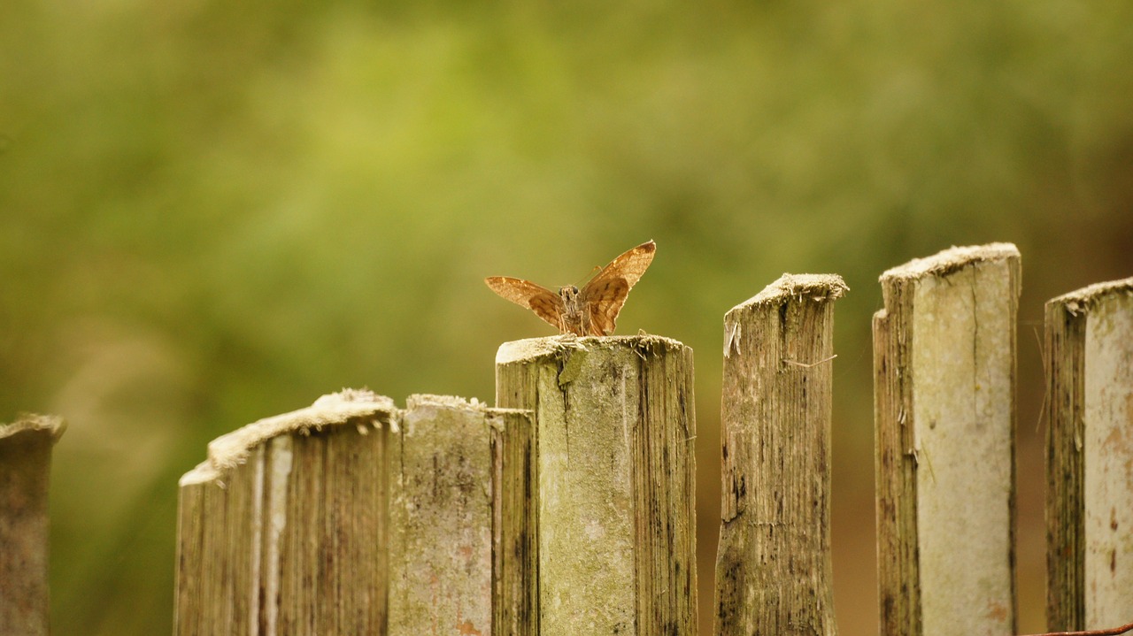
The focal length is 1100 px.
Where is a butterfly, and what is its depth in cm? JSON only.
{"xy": [586, 300], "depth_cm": 31.6}
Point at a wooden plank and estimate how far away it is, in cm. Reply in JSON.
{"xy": [610, 480], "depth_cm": 26.2}
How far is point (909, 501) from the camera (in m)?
0.29
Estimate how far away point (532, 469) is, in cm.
25.1
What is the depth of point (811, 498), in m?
0.28
